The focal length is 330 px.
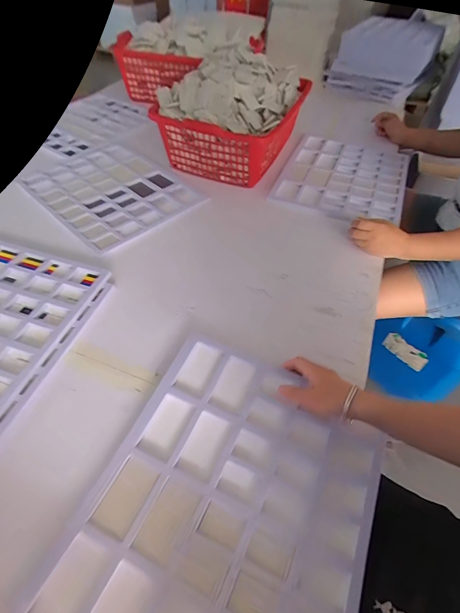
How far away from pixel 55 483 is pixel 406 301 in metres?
0.85

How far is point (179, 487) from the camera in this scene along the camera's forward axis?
457mm

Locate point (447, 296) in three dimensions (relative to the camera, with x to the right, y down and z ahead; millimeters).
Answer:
(548, -24, 841)

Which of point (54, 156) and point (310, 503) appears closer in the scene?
point (310, 503)

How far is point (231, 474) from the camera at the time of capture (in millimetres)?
466

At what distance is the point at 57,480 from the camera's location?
1.548 feet

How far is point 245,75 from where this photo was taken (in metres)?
0.89

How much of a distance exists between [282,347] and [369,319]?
18.6 centimetres

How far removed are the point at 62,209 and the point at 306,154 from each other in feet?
2.38

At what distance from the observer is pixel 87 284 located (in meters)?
0.68

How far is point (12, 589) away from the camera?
38.2 cm

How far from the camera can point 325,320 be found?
2.157ft

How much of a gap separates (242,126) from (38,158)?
1.968 ft

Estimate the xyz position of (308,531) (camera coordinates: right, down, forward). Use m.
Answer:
(0.099, 0.287, 0.425)

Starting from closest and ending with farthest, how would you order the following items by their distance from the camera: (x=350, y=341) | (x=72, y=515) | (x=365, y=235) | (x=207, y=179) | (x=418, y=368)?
(x=72, y=515) → (x=350, y=341) → (x=365, y=235) → (x=207, y=179) → (x=418, y=368)

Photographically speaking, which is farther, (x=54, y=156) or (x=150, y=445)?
(x=54, y=156)

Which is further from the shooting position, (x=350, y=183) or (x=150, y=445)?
(x=350, y=183)

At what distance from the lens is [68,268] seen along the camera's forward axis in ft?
2.33

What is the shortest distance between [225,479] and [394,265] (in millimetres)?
689

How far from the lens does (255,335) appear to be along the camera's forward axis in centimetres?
64.4

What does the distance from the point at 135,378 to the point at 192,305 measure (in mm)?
183

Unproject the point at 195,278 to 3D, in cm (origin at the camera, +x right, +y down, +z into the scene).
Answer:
(-7.1, -5.8, 69.7)

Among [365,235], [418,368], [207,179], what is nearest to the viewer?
[365,235]
